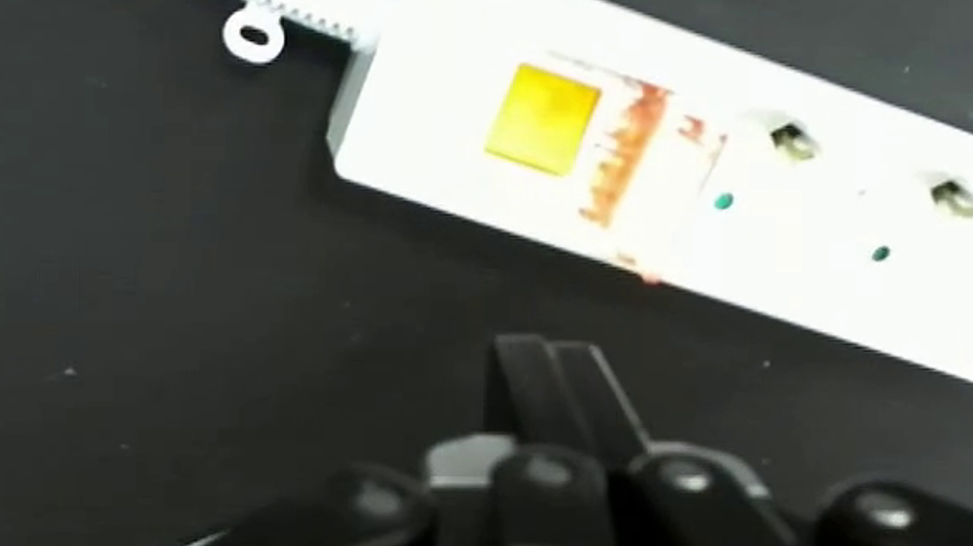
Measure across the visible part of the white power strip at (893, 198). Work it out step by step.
True size: about 5.3 cm
Endpoints: (843, 338), (923, 118)
Size in pixels = sqrt((923 - 843)^2 + (338 - 118)^2) = 234 px
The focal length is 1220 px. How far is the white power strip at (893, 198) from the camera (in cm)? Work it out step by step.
Depth = focal length * true size / size in pixels = 1220 * 5.3 / 234 = 27.6 cm
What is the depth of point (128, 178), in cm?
30.0
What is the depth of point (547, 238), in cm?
27.4
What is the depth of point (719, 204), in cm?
27.3
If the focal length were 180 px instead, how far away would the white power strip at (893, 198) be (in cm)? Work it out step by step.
Depth = focal length * true size / size in pixels = 180 * 5.3 / 234 = 4.1 cm
